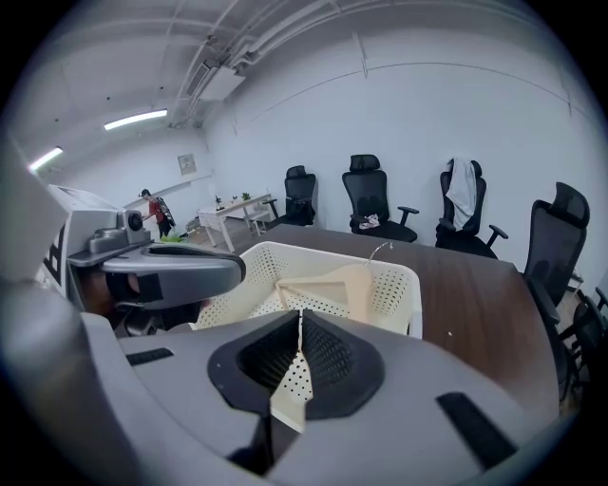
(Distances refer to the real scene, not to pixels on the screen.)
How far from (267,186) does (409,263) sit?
2664 millimetres

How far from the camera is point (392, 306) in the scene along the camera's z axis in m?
0.252

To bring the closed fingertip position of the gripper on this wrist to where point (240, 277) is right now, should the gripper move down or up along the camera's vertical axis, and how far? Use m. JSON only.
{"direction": "up", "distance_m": 0.024}

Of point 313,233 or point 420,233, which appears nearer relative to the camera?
point 313,233

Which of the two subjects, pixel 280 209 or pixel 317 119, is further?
pixel 280 209

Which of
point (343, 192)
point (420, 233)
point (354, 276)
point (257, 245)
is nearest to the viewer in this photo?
point (354, 276)

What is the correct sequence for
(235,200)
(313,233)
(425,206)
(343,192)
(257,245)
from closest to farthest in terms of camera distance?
(257,245) < (313,233) < (425,206) < (343,192) < (235,200)

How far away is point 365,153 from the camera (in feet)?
4.666

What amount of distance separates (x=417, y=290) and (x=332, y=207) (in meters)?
1.937

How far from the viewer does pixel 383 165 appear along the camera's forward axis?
1.366 metres

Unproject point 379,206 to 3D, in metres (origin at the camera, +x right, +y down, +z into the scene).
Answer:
(0.820, -0.385, 1.447)

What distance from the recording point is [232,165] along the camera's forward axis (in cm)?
301.0

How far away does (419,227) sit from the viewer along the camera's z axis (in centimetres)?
138.1

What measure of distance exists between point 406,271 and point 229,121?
13.033 ft

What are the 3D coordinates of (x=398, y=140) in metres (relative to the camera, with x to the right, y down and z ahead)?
(0.969, -1.039, 1.147)

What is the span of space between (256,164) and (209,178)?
8.401ft

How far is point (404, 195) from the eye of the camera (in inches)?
53.55

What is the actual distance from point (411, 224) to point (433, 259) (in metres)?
1.310

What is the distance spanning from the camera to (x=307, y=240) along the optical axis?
672 mm

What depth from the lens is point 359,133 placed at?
1.344 meters

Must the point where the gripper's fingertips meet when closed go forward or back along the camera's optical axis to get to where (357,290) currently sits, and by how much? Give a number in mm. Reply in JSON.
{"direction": "forward", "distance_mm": 94}

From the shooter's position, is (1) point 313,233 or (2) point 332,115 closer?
(1) point 313,233

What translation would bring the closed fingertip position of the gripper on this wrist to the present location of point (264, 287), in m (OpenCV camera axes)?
(-0.108, 0.079, 0.293)

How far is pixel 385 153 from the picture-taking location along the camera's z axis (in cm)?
129.2

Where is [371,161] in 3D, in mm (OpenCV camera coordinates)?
(715, -847, 1331)

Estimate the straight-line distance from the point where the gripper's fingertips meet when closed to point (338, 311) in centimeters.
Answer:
25.7

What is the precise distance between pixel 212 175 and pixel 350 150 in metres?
4.337
